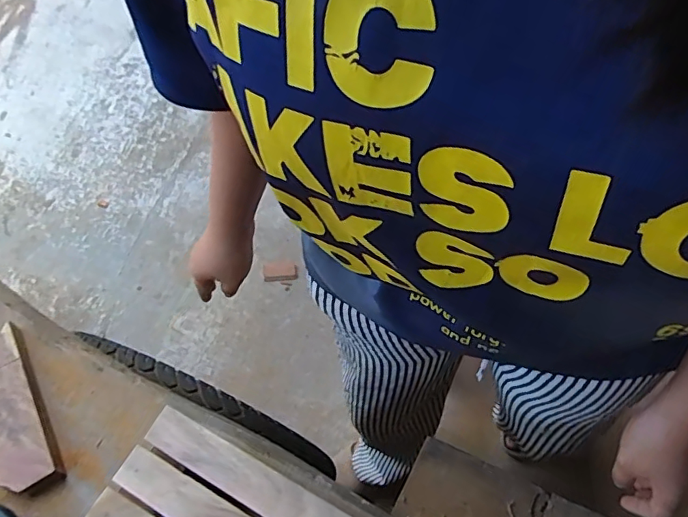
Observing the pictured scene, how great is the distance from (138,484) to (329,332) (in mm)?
956

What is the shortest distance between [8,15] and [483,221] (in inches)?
107.83

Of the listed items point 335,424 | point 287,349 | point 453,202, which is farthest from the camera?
point 287,349

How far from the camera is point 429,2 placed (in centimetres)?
15.7

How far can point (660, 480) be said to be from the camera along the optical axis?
40.3 cm

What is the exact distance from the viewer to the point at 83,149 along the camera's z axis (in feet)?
6.046

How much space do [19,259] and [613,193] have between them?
1.794 meters

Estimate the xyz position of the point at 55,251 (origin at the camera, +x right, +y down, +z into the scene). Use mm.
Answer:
(-859, -16, 1614)

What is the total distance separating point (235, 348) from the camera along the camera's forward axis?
139.3 cm

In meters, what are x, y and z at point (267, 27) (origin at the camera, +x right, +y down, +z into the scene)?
(-0.026, -0.081, 0.188)

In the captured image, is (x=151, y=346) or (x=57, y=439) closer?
(x=57, y=439)

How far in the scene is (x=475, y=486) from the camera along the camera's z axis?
0.551 meters

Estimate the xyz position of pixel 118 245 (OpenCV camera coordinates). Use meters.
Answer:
(-0.674, -0.036, 1.606)

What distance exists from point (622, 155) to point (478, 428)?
1.227 metres

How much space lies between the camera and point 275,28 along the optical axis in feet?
0.609

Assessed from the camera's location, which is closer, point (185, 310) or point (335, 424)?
point (335, 424)

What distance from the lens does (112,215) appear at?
167.4cm

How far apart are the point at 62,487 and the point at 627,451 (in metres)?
0.584

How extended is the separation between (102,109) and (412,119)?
200.9cm

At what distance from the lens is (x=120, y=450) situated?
59.7 cm

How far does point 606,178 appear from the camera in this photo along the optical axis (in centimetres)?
16.1

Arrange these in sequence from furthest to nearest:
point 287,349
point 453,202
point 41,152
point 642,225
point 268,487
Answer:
point 41,152, point 287,349, point 268,487, point 453,202, point 642,225

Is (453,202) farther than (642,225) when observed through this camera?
Yes
